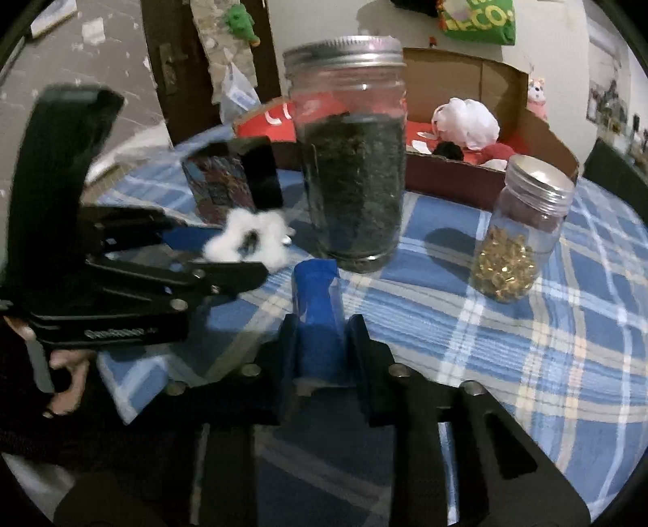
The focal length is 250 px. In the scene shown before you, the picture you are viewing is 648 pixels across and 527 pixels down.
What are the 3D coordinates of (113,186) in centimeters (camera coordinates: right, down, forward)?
(-45.6, -15.7, 38.5)

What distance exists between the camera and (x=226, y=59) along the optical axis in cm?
86.1

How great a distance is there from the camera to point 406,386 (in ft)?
0.218

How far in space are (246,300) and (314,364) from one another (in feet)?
0.212

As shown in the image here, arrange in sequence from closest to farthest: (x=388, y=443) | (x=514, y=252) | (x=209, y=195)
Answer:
(x=388, y=443) → (x=514, y=252) → (x=209, y=195)

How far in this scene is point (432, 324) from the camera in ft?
0.389

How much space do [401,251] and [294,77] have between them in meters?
0.122

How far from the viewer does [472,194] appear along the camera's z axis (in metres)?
0.176

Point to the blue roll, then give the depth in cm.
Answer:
(318, 320), 11.6 cm

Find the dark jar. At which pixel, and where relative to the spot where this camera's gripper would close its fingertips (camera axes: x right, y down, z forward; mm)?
(352, 162), offset (12, -79, -25)

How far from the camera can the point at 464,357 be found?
0.102 metres

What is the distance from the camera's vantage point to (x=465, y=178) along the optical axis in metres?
0.168

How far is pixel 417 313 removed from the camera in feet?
0.409

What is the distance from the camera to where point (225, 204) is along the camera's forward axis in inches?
7.33

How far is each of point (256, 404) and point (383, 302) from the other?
0.091 metres

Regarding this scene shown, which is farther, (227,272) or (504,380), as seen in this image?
(227,272)

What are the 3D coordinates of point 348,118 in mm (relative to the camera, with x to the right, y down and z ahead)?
(11, -57, 90)

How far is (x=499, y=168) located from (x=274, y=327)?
0.779ft
